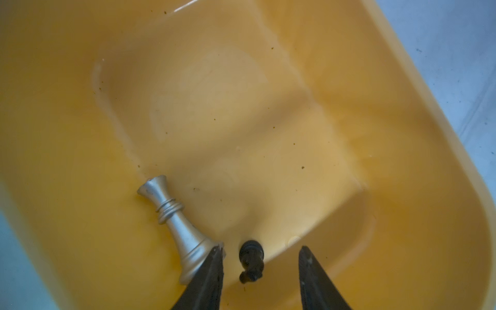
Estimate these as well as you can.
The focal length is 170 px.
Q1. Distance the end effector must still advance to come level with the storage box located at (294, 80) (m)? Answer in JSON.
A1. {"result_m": 0.076}

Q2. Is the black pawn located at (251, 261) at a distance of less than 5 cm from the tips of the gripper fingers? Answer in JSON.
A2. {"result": true}

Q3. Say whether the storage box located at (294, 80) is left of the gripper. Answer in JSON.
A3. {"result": false}

